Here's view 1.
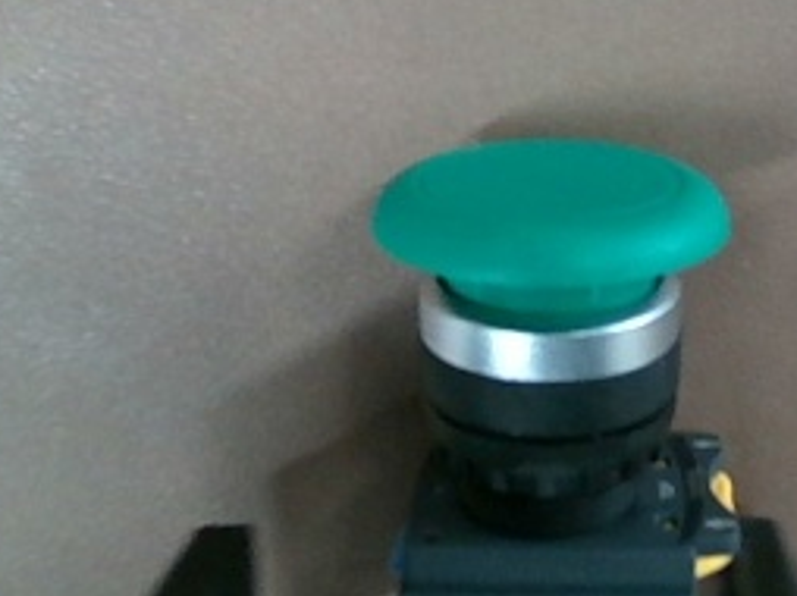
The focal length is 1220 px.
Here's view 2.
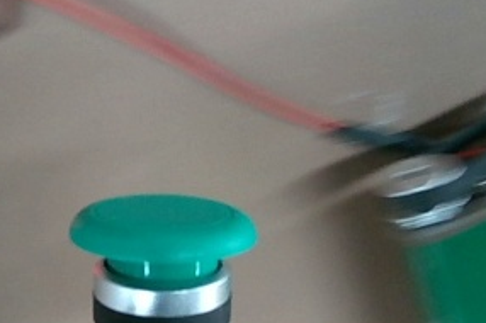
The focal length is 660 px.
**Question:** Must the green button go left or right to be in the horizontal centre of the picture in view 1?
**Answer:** left

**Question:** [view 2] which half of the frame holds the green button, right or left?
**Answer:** left

